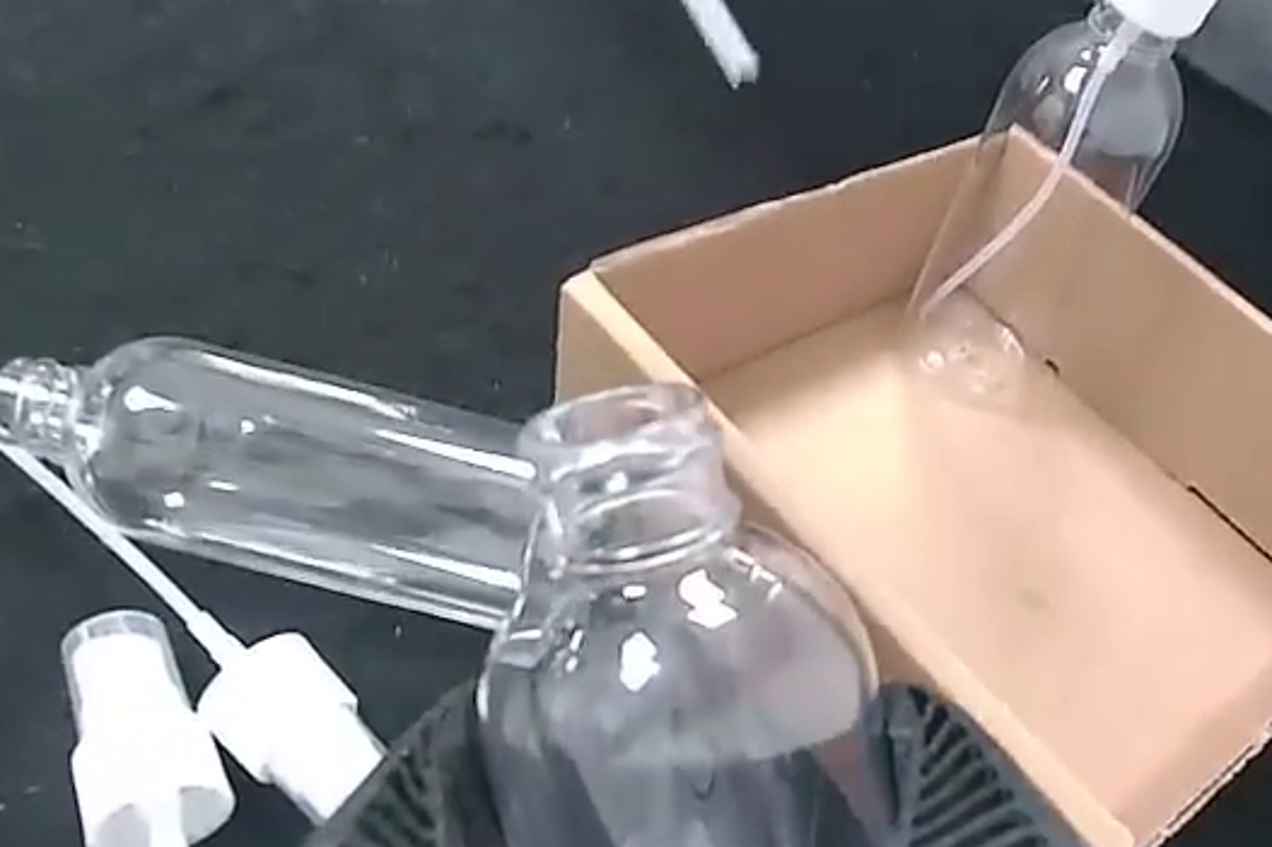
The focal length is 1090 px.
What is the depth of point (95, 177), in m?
0.302
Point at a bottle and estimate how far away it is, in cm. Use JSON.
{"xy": [230, 457], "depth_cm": 21.4}
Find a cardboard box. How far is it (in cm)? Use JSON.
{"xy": [1125, 561], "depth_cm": 28.9}
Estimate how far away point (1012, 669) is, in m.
0.261
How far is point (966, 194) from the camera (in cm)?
28.8
